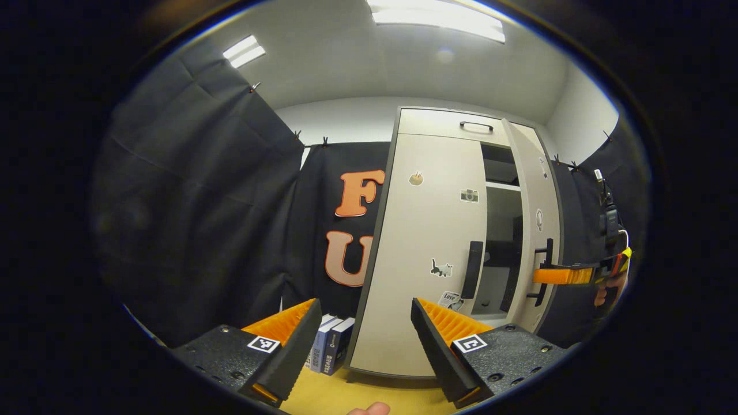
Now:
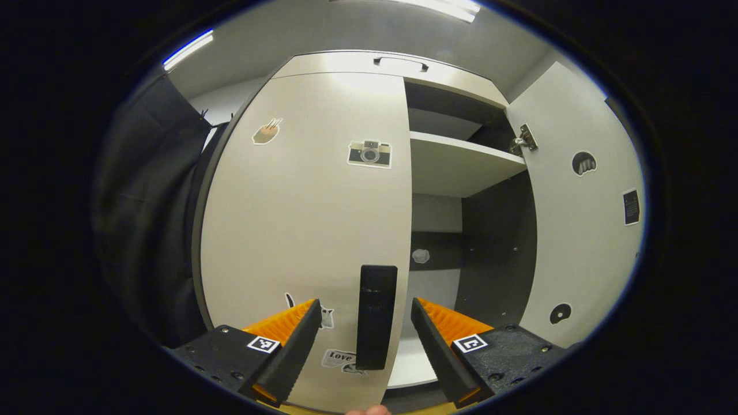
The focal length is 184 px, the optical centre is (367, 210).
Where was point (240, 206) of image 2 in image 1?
[410, 216]
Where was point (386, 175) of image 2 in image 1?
[476, 208]
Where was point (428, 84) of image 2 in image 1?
[493, 145]
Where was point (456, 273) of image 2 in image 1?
[507, 270]
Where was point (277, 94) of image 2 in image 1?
[411, 151]
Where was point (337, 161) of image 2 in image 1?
[455, 199]
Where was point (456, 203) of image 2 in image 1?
[509, 221]
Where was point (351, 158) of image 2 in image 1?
[462, 198]
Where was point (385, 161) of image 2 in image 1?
[476, 200]
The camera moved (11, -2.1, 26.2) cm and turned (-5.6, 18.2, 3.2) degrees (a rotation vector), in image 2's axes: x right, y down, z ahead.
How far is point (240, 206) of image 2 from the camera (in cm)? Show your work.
In image 1: (410, 216)
Lens distortion: too large to triangulate
Depth by eye ≈ 17.9 cm
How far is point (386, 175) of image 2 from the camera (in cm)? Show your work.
In image 1: (476, 208)
Lens distortion: too large to triangulate
Depth by eye ≈ 20.2 cm
